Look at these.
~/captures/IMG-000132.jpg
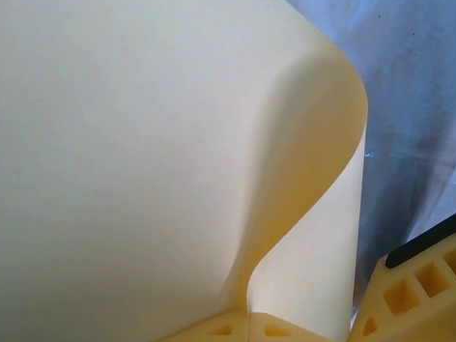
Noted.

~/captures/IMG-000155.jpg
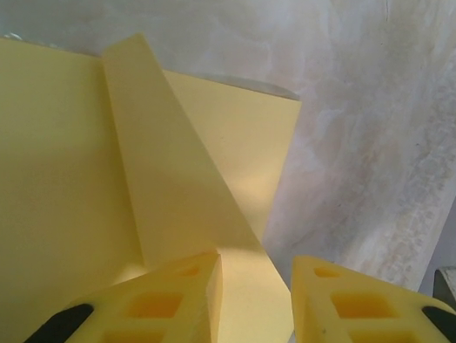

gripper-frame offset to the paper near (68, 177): 4.1cm to the left; 3.4cm up; 0.7cm back.
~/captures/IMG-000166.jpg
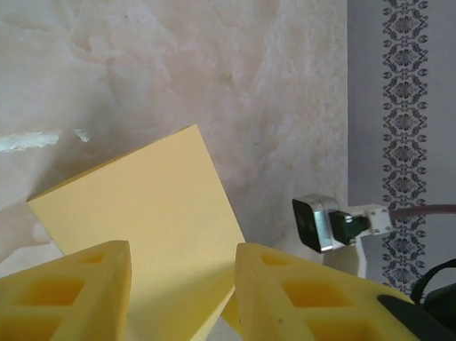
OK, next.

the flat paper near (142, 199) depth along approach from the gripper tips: 6.9cm.
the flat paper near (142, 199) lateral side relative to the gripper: Left.
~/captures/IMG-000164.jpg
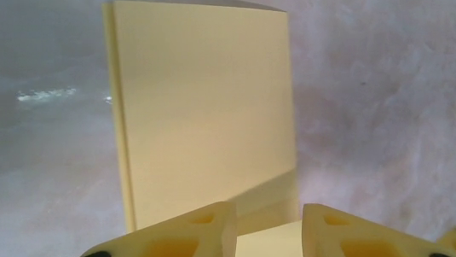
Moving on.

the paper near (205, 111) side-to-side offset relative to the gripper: 3.0cm to the left.
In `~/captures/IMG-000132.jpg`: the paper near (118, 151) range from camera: 5.9cm.
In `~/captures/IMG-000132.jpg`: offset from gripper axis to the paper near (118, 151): 2.1cm to the left; 5.2cm up.
